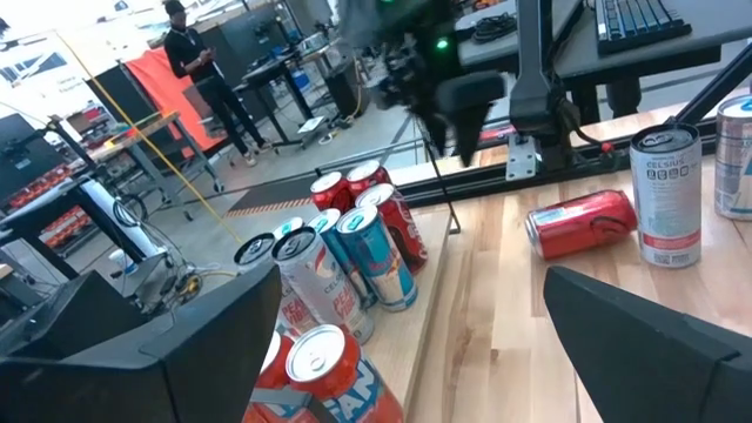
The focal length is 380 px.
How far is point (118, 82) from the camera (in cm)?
437.7
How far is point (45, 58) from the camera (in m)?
4.43
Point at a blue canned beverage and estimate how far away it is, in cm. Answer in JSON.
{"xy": [367, 239], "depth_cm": 42.7}
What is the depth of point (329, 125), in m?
4.60
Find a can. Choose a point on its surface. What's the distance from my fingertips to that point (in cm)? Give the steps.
Where the fingertips would meet: at (414, 281), depth ≈ 11.0 cm
Can: at (666, 148), depth ≈ 35.9 cm
Ahead = object depth - fingertip depth = 35.9 - 11.0 = 24.9 cm
Right of the fingertips ≈ 26.4 cm
Down from the fingertips ≈ -8.2 cm
Distance = sqrt(ahead^2 + right^2 + down^2) = sqrt(24.9^2 + 26.4^2 + (-8.2)^2) = 37.2 cm
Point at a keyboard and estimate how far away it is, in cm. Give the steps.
Pixel: (638, 22)
Edges: (596, 27), (691, 27)
Span in pixels = 691 - 596 = 95 px
Physical span ≈ 18.6 cm
Distance from the camera = focal length * physical span / span in pixels = 380 * 18.6 / 95 = 74.4 cm
